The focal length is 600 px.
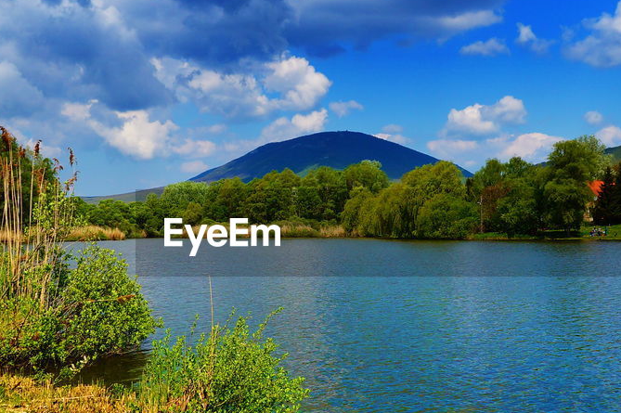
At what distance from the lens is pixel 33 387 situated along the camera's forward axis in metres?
17.5

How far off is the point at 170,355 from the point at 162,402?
1.60 m

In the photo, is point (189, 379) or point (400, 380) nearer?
point (189, 379)

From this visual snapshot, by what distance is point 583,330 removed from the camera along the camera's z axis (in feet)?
97.6

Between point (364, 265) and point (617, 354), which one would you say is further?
point (364, 265)

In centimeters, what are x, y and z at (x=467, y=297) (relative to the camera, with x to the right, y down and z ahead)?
(1100, 646, 4150)

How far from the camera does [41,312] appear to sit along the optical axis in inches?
784

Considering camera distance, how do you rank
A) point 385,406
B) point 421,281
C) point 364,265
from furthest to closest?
point 364,265 > point 421,281 > point 385,406

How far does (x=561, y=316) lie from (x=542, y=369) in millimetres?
12496

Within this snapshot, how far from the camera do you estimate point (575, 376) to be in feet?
71.3

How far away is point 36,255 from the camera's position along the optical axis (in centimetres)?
2151

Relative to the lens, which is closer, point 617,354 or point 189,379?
point 189,379

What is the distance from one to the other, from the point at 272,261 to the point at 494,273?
1188 inches

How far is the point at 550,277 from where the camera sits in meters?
53.0

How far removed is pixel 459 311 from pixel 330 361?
14.4 metres

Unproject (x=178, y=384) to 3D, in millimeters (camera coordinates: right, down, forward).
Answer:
(-3128, 4269, 14041)

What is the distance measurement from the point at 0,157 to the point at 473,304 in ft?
93.5

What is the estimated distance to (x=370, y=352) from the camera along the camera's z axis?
25.7m

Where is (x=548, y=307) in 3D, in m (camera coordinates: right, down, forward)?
(14.83, 6.39, 36.88)

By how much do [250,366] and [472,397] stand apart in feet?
29.5

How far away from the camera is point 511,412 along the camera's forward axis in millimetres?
17881

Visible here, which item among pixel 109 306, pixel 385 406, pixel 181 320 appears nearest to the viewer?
pixel 385 406

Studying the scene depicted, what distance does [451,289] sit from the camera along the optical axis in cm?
4615
